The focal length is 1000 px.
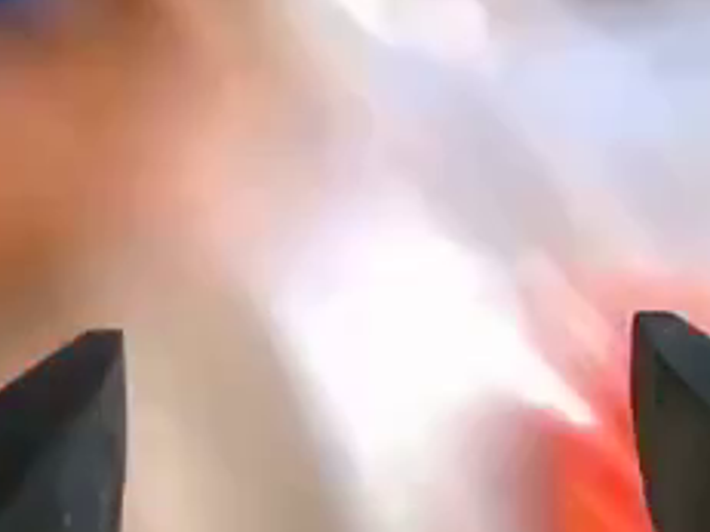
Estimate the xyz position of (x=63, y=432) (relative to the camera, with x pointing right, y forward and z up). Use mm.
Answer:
(-23, 76, -13)

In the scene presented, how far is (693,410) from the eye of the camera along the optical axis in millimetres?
90

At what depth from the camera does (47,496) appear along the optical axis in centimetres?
7.2

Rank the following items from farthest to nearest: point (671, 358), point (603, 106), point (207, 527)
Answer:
point (603, 106) → point (207, 527) → point (671, 358)

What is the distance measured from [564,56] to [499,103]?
0.84 inches

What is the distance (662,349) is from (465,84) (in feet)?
0.542

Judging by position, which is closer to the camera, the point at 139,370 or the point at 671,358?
the point at 671,358

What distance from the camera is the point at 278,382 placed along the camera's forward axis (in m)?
0.229

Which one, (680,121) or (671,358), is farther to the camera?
(680,121)

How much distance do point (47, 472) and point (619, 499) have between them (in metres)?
0.179

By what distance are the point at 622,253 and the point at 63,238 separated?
132 millimetres

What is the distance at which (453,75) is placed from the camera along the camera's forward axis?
254 millimetres

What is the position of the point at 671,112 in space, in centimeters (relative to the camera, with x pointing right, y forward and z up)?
(7.7, 25.6, 3.8)

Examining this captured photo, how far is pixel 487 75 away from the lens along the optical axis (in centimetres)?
25.5

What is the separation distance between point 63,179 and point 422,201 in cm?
8.7

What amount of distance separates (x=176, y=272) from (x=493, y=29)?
0.102m

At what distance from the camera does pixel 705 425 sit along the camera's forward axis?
0.087 metres

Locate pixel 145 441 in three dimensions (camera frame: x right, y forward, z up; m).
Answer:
(-0.047, 0.223, -0.039)

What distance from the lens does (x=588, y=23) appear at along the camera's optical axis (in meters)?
0.261

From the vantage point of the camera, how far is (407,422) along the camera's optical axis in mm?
229

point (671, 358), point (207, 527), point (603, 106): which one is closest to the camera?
point (671, 358)

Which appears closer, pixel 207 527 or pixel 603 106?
pixel 207 527

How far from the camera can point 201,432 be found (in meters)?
0.225
